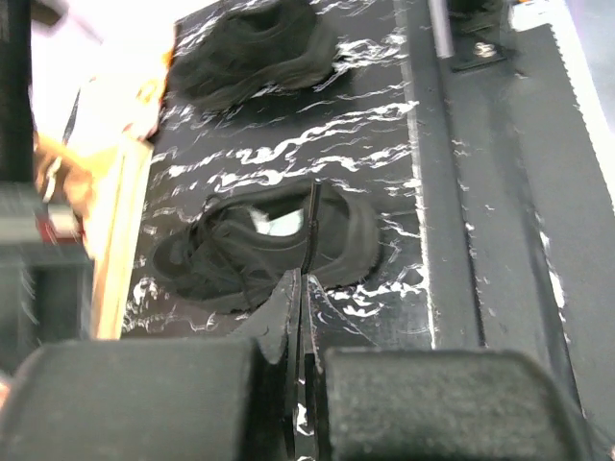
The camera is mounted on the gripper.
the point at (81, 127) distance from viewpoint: 72 centimeters
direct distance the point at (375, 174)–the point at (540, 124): 17 centimeters
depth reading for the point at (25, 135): 18 centimeters
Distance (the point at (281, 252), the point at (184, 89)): 37 centimeters
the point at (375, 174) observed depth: 43 centimeters
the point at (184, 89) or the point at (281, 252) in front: the point at (281, 252)
